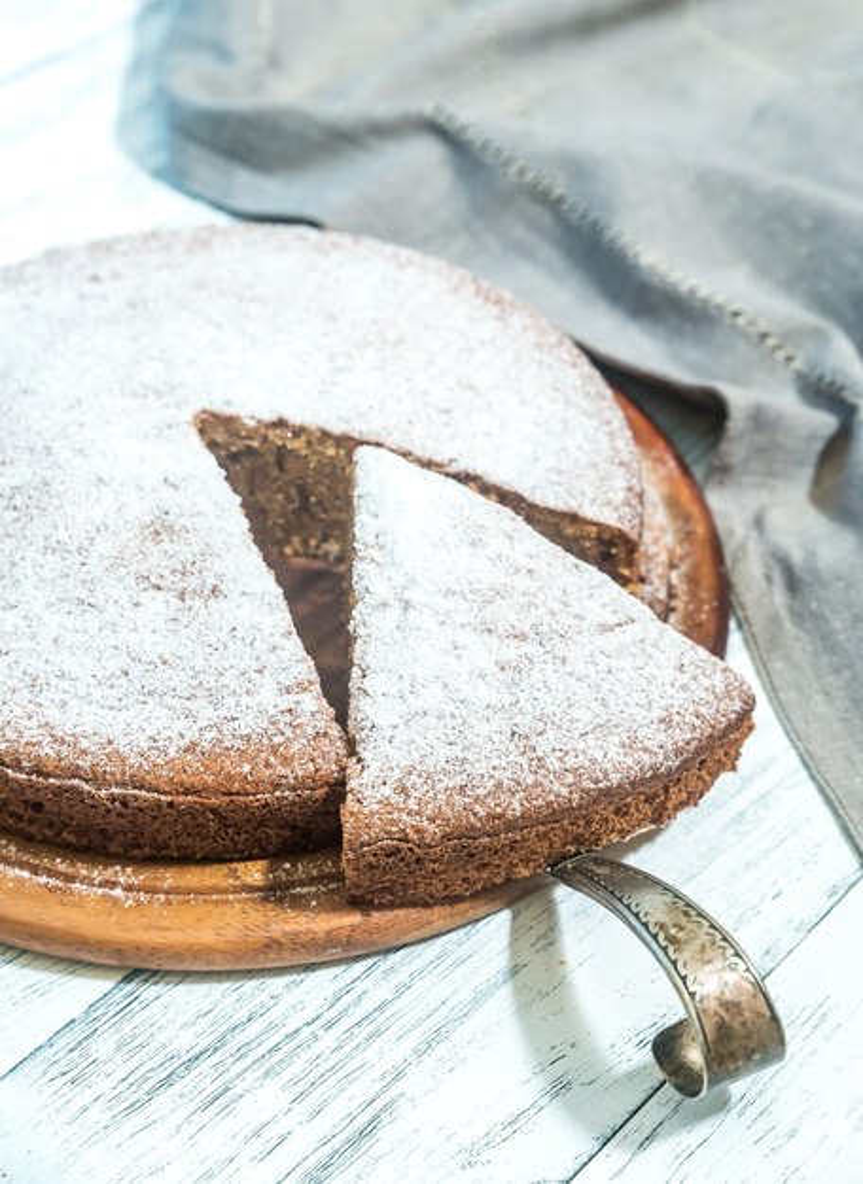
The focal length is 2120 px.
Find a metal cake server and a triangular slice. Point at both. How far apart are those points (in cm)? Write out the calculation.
Metal cake server: pixel (695, 975), depth ≈ 45.8 cm
Triangular slice: pixel (506, 698), depth ≈ 50.4 cm
Difference in the image plane ≈ 6.9 cm
Depth difference = 50.4 - 45.8 = 4.6 cm
Total distance = sqrt(difference in the image plane^2 + depth difference^2) = sqrt(6.9^2 + 4.6^2) = 8.3 cm
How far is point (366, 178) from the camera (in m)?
0.697
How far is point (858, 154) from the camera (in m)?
0.702
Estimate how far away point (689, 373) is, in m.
0.666
